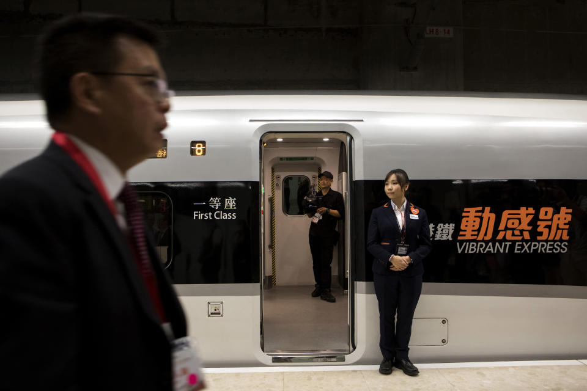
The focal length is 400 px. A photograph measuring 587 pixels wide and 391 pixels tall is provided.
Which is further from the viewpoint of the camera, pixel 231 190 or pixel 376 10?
pixel 376 10

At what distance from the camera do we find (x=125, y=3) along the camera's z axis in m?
8.43

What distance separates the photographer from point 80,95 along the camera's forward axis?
2.78 feet

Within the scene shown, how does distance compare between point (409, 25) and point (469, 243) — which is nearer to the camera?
point (469, 243)

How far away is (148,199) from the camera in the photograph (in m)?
3.71

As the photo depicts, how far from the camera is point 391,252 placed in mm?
3686

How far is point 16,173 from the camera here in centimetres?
71

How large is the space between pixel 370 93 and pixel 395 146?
0.69 metres

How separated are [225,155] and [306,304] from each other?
3.57 metres

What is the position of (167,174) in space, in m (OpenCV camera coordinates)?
(-1.17, -0.19, 3.71)

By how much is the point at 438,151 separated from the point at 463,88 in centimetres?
536

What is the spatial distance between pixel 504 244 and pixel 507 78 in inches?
259

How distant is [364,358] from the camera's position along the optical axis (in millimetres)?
3807

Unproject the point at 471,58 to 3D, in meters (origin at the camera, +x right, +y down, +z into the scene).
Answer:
(3.95, -3.05, 8.91)

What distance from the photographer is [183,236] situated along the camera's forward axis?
3682 mm

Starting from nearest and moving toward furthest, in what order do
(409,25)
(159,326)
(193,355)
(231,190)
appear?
(159,326) < (193,355) < (231,190) < (409,25)

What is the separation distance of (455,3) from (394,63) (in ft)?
5.52

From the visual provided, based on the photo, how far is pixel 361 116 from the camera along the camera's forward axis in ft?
12.7

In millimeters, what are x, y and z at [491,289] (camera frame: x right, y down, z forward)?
(1876, 893, 3793)

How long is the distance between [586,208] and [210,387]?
3.84 metres

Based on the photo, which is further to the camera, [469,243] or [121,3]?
[121,3]

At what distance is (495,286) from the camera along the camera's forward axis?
149 inches

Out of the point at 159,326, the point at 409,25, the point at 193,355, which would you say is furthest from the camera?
the point at 409,25
